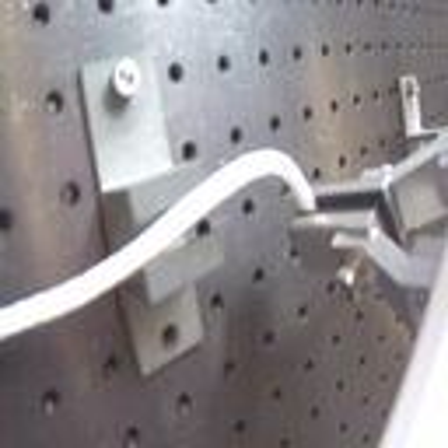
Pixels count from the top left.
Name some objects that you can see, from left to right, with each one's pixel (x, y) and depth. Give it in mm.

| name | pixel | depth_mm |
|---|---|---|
| silver screw | [127, 75] | 123 |
| gray metal bracket | [138, 176] | 132 |
| gray metal bracket | [418, 134] | 251 |

